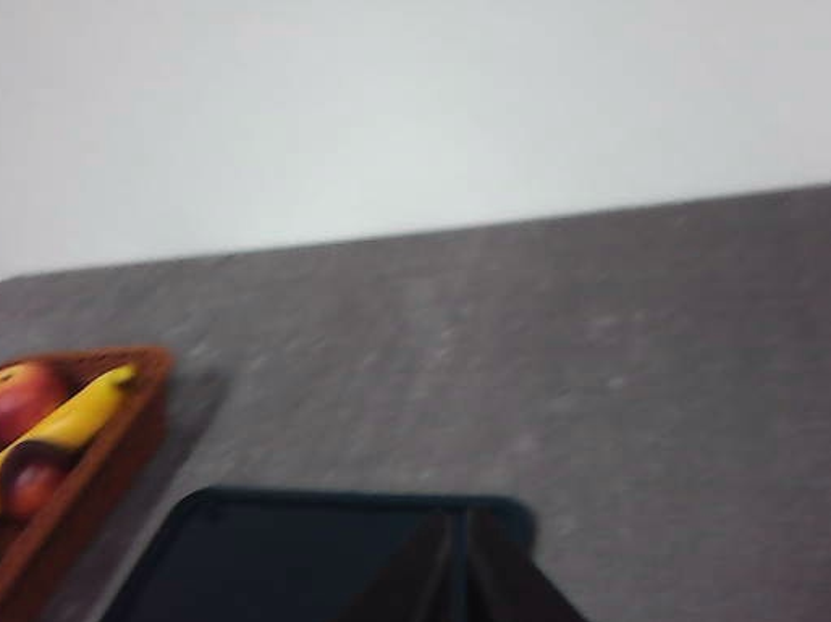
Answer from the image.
(1) Work out how the tool tip must move in its own frame to touch the flat black rectangular tray at <249, 595>. Roughly is fine.
Solution: left 5 in, down 9 in and forward 11 in
